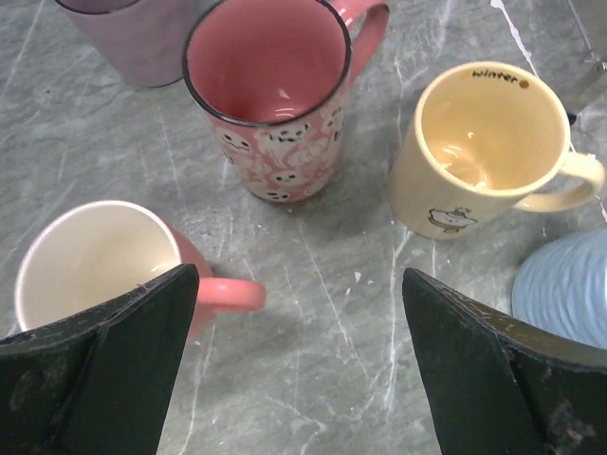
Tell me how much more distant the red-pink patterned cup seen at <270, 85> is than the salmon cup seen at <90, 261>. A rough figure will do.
5 cm.
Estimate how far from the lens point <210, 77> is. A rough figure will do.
21 cm.
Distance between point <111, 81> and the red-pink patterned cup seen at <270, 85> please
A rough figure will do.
17 cm.
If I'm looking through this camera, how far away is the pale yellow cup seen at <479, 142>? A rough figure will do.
26 cm.
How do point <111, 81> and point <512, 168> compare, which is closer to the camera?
Point <512, 168>.
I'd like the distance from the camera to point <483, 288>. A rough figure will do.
27 cm.
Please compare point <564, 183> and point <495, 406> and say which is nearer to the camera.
Point <495, 406>.
